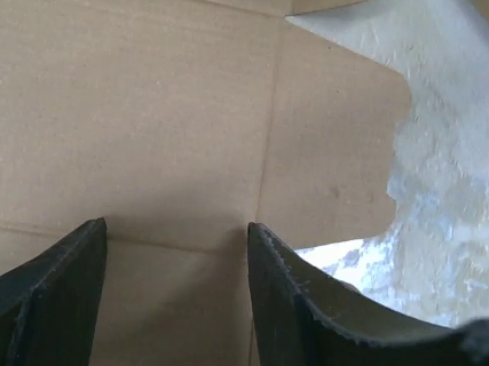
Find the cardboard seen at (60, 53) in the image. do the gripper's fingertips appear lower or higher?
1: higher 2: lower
2
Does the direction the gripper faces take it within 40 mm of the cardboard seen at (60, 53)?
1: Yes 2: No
2
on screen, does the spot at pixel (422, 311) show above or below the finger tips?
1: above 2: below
2
